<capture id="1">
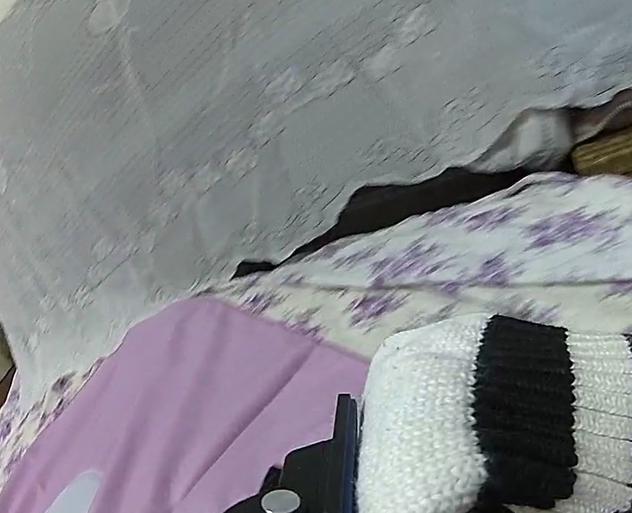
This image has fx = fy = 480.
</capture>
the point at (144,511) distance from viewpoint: 36.3 cm
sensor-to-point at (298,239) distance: 66.1 cm
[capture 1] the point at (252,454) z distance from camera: 36.9 cm
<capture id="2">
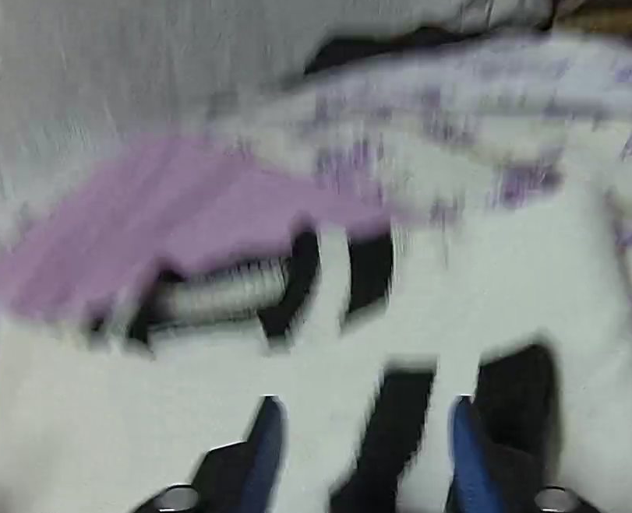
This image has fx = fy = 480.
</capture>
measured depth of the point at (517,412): 11.7 cm
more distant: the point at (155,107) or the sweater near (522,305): The point at (155,107)
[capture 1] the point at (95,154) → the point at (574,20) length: 66.0 cm
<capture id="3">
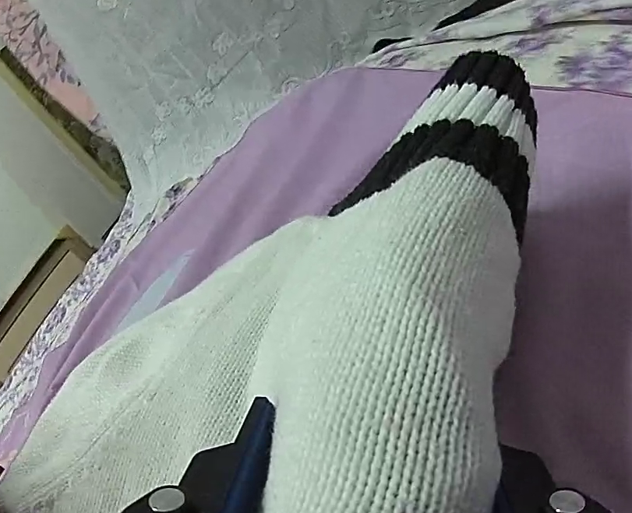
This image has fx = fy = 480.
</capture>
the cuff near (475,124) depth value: 14.7 cm
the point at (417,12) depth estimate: 53.3 cm
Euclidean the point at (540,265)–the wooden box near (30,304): 168.7 cm
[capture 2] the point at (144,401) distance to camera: 23.1 cm
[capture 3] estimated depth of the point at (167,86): 84.4 cm
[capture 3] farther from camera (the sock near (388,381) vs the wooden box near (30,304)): The wooden box
